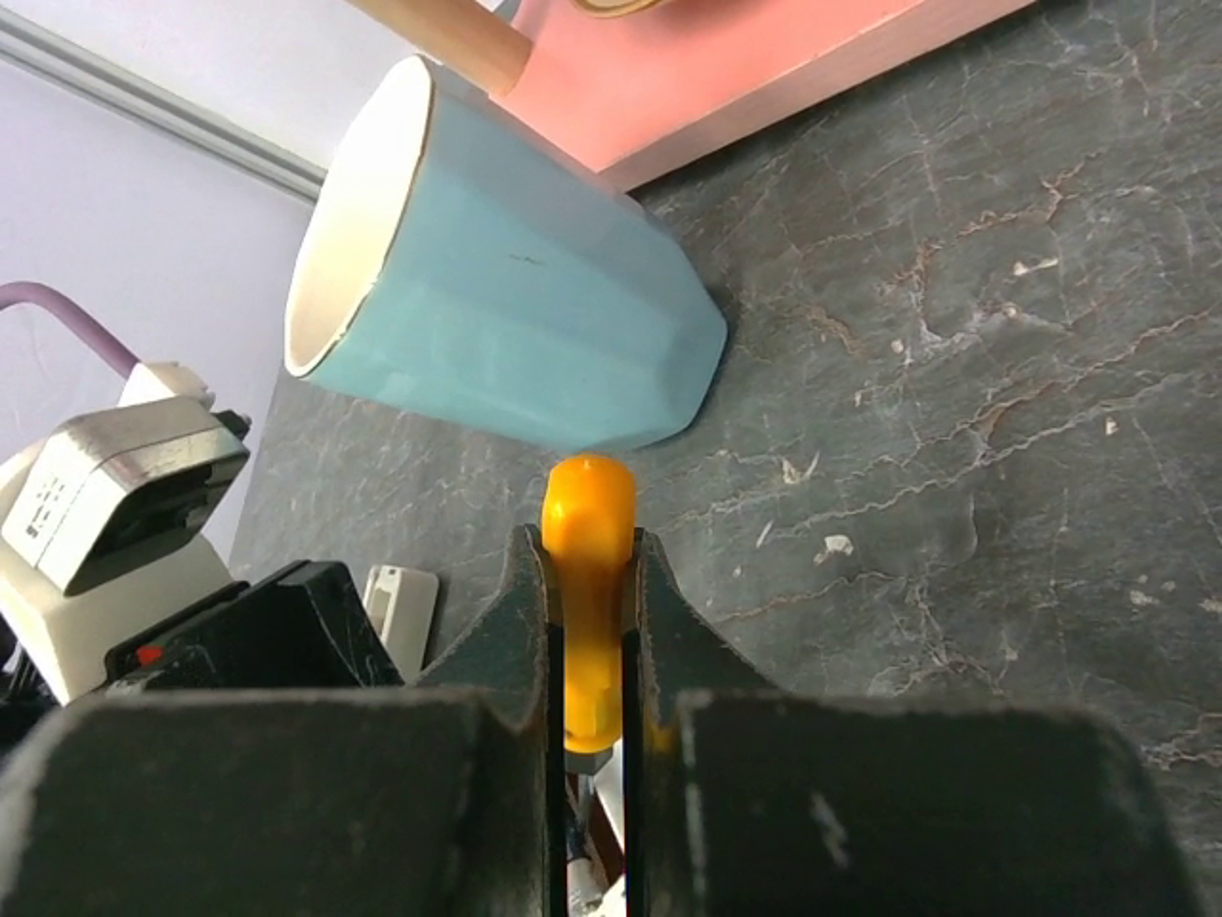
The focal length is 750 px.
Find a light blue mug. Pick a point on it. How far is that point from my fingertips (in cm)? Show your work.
Where the fingertips would meet: pixel (596, 551), depth ≈ 14.9 cm
Light blue mug: pixel (482, 287), depth ≈ 16.7 cm
Ahead = object depth - fingertip depth = 16.7 - 14.9 = 1.8 cm
Right of the fingertips ≈ -2.6 cm
Down from the fingertips ≈ -5.7 cm
Total distance = sqrt(ahead^2 + right^2 + down^2) = sqrt(1.8^2 + (-2.6)^2 + (-5.7)^2) = 6.5 cm
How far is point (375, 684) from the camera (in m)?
0.228
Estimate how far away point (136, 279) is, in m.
0.674
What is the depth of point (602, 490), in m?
0.121
